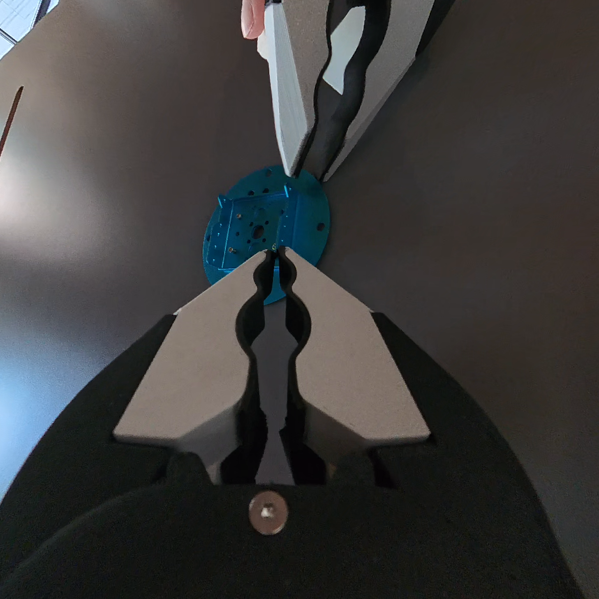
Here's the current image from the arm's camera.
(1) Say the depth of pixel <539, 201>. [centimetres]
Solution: 12.3cm from the camera.
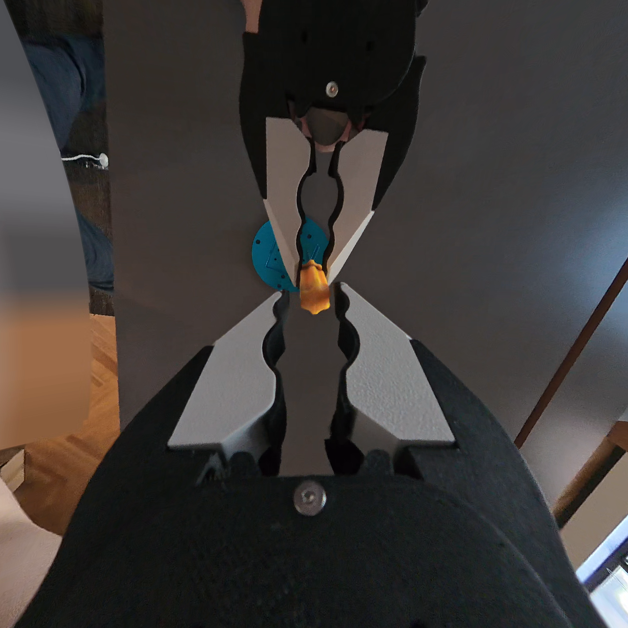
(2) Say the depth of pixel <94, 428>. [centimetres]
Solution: 168.5cm from the camera.
